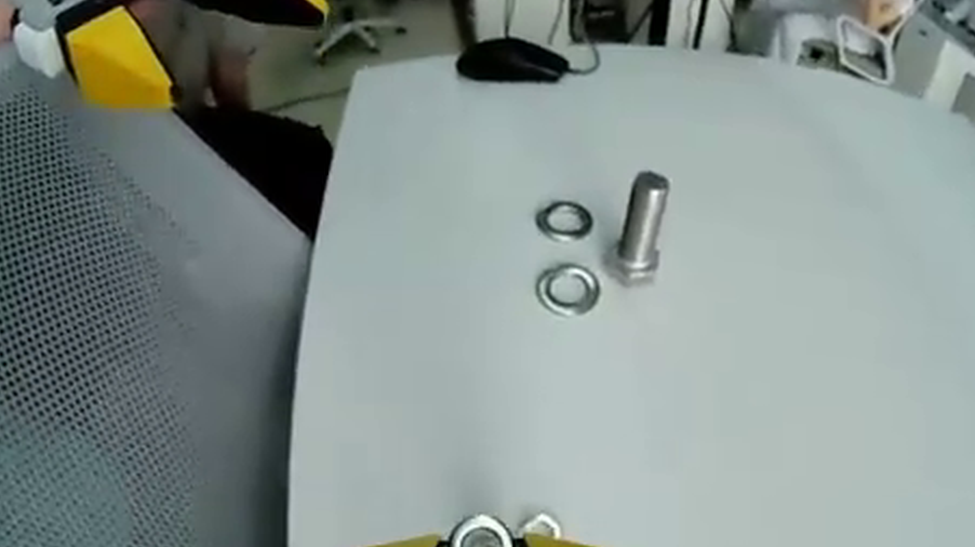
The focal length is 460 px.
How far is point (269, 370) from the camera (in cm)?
25.1
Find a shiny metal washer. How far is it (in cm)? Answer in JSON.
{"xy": [569, 305], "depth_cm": 24.4}
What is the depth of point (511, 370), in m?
0.227
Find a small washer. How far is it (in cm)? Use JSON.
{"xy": [563, 219], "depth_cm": 28.2}
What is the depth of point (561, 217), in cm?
28.3
